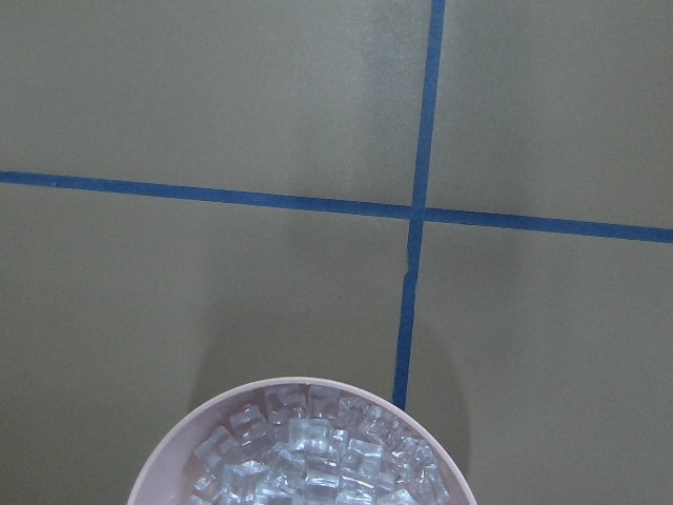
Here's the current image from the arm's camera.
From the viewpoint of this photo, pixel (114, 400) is 374 millimeters away.
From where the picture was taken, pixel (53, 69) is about 399 millimeters away.
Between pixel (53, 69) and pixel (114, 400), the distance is 273 millimeters.
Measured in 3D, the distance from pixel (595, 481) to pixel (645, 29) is 329 millimeters.
